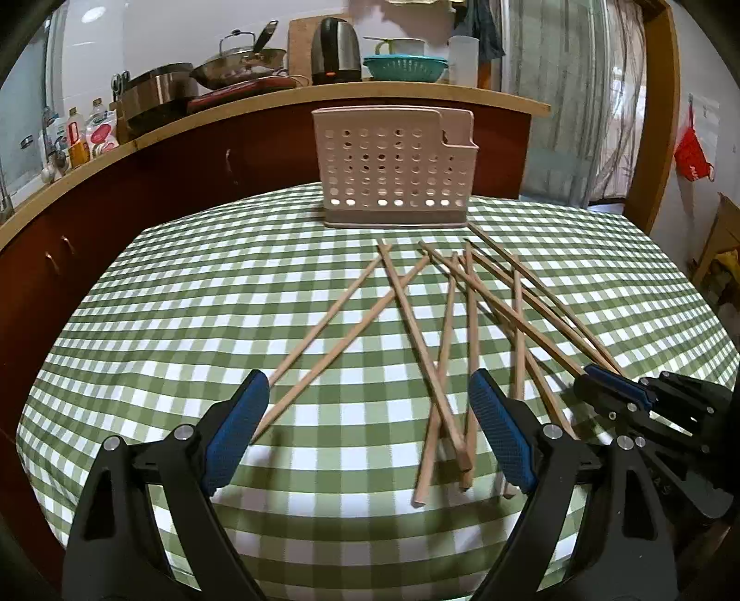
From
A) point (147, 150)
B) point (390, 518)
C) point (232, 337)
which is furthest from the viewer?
point (147, 150)

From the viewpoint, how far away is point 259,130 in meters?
0.566

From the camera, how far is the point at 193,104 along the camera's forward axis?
57.9cm

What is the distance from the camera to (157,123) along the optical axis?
593 mm

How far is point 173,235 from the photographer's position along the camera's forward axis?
37.4 cm

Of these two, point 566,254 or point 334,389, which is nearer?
point 334,389

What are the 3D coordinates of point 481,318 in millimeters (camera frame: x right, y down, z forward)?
(93, 17, 224)

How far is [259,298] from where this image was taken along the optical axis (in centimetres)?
25.1

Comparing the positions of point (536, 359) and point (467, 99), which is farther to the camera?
point (467, 99)

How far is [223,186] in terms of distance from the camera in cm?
65.7

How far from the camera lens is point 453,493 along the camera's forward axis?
12.5 centimetres

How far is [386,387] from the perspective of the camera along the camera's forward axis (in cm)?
17.9

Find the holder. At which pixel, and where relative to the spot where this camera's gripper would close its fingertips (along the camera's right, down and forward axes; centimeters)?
(393, 167), offset (2.7, -17.9, 16.0)

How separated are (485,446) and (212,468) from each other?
0.146 m

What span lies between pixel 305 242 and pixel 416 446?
253mm

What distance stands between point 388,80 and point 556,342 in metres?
0.934

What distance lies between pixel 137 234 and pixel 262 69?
0.627 m

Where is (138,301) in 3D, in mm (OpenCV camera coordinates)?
(-273, 3, 256)
